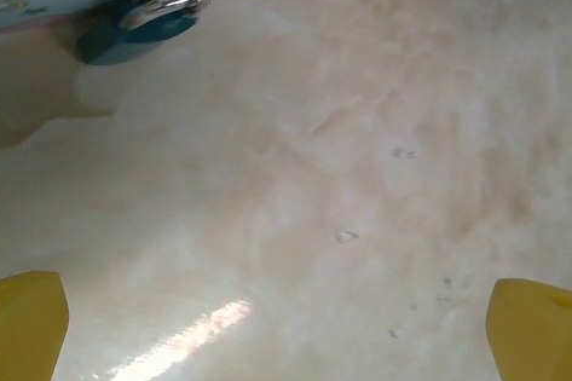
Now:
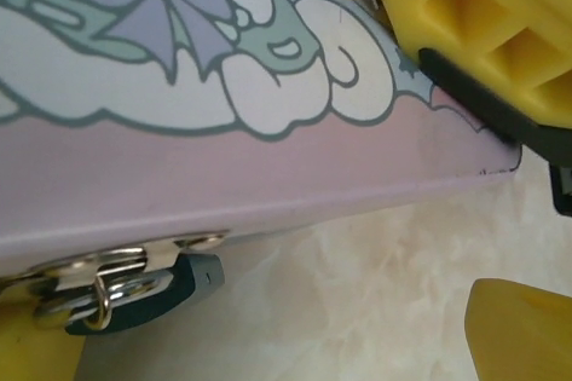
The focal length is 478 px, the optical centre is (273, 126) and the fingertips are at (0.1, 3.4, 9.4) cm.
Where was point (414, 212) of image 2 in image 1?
out of view
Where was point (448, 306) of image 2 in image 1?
[415, 59]
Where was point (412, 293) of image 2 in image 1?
[389, 36]
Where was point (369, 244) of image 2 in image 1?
out of view
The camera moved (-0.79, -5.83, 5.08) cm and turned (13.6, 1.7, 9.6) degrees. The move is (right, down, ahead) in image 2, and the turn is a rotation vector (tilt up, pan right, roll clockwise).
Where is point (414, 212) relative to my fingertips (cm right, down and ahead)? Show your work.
Same point in image 1: out of view, so can't triangulate
Depth by eye ≈ 19.3 cm
Right of the camera = (x − centre x) × depth ÷ focal length = (414 − 273) × 19.3 ÷ 478 = 5.7 cm
Down from the camera = (y − centre y) × depth ÷ focal length = (212 − 126) × 19.3 ÷ 478 = 3.5 cm
From the fingertips = (right, down, depth) − fingertips = (5.7, 3.5, 19.3) − (0.1, 3.4, 9.4) = (5.6, 0.1, 9.9) cm
Is that point where the fingertips would close? no
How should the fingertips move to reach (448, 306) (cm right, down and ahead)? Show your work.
Same point in image 1: (415, 59)
Lens distortion: small
Corrected for the turn = (415, 59) rotated by (-13.6, -1.7, -9.6) degrees = (395, 151)
Parallax in y = 151 − 306 = -155 px
Pixels from centre = 151 − 126 = 25 px
Depth = (focal length × move down − pixels from centre × move ahead) ÷ parallax = (478 × (-5.83) − 25 × 5.08) ÷ (-155) = (-2786.74 − 127) ÷ (-155) = -2913.74 ÷ (-155) = 18.8 cm
Right of the camera = (x − centre x) × depth ÷ focal length = (448 − 273) × 18.8 ÷ 478 = 6.9 cm
Down from the camera = (y − centre y) × depth ÷ focal length = (306 − 126) × 18.8 ÷ 478 = 7.1 cm
From the fingertips = (right, down, depth) − fingertips = (6.9, 7.1, 18.8) − (0.1, 3.4, 9.4) = (6.8, 3.7, 9.4) cm
Is that point where the fingertips would close? no
